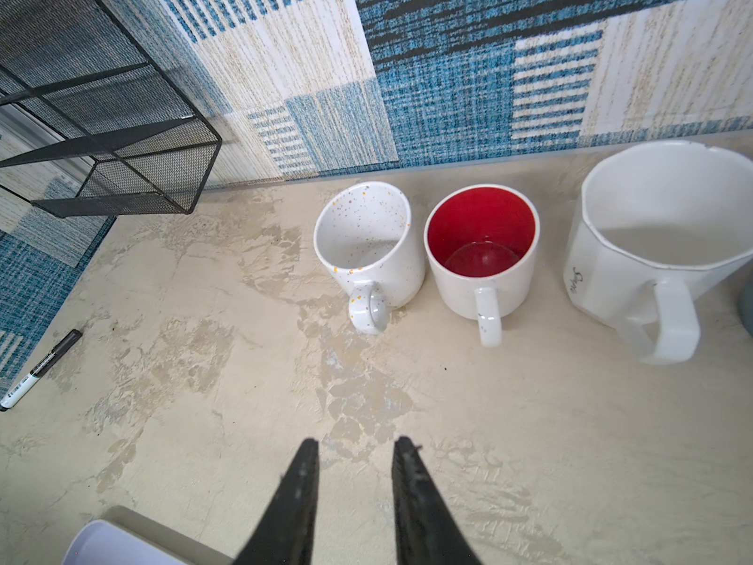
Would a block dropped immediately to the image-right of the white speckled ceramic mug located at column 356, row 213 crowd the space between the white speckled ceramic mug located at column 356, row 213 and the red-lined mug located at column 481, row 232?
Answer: yes
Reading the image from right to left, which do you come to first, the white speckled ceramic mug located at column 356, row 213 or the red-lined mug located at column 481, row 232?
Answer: the red-lined mug
